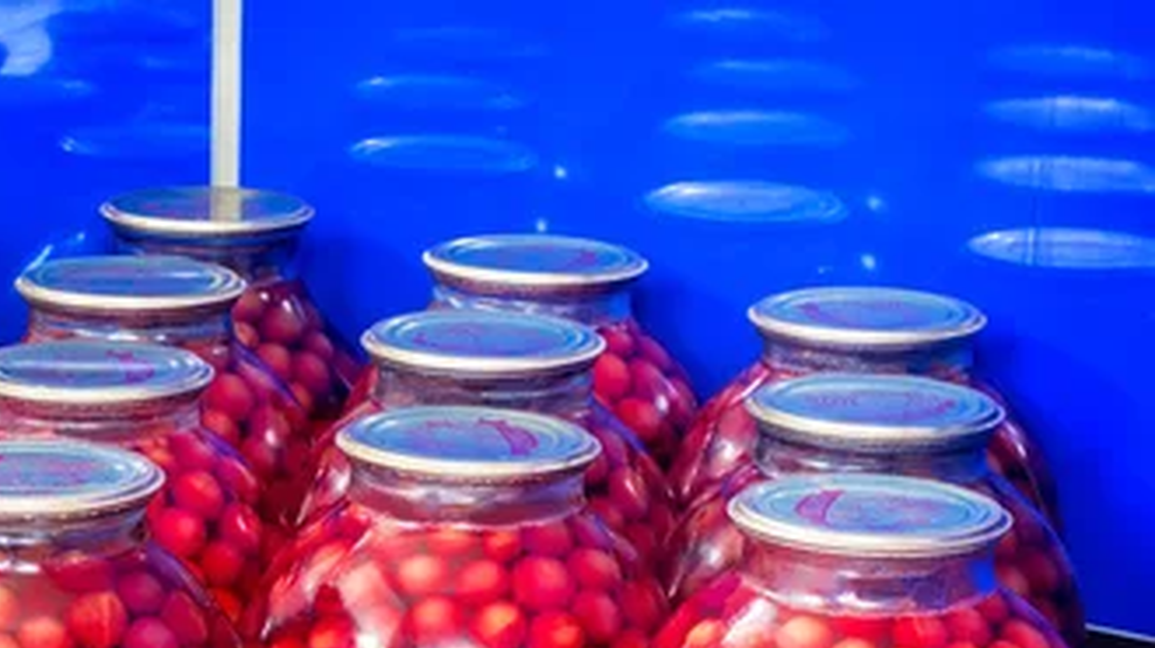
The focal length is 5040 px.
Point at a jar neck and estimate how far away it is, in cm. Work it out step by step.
Location: (866, 579)
Endpoints: (743, 572), (992, 586)
Apparent size = sqrt((992 - 743)^2 + (586 - 572)^2) = 249 px
True size: about 7.9 cm
Depth = focal length * true size / apparent size = 5040 * 7.9 / 249 = 159.9 cm
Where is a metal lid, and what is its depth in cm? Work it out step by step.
Location: (869, 516)
Endpoints: (726, 509), (1006, 523)
Apparent size = sqrt((1006 - 726)^2 + (523 - 509)^2) = 280 px
True size: about 9.0 cm
Depth = focal length * true size / apparent size = 5040 * 9.0 / 280 = 162.0 cm
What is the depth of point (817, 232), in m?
2.015
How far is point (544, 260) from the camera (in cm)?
198.2
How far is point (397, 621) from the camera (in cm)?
166.5
